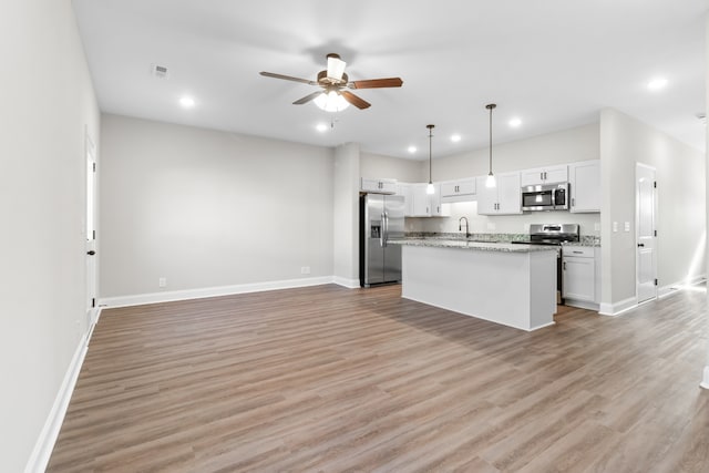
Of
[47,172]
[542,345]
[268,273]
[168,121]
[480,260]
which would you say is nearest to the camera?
[47,172]

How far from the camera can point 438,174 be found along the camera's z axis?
802 centimetres

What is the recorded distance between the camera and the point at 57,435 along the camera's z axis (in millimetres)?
1908

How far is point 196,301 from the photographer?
17.3ft

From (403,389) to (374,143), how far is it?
201 inches

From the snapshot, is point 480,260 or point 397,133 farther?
point 397,133

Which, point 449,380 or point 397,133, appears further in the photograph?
point 397,133

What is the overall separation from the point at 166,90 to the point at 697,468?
5531mm

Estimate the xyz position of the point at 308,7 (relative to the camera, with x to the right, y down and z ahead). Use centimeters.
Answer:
(-35, -175, 253)

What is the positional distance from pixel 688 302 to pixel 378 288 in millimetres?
4912

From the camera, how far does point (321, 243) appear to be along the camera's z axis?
6.88 metres

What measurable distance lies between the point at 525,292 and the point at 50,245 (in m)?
4.26

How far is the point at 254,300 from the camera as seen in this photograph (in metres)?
5.36

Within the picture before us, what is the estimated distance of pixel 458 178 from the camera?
24.3ft

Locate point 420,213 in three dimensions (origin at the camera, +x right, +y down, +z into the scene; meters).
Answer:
(1.54, -0.54, 7.75)

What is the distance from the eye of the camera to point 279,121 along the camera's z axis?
205 inches

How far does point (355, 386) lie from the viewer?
100 inches

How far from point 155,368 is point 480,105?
189 inches

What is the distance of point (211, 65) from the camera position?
3.44 metres

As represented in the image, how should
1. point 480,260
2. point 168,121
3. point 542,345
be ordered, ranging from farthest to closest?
point 168,121, point 480,260, point 542,345

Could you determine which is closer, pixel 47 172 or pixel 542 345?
pixel 47 172

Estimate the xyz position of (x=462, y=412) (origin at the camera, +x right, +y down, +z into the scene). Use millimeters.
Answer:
(709, 1156, 2174)

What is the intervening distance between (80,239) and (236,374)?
6.08ft
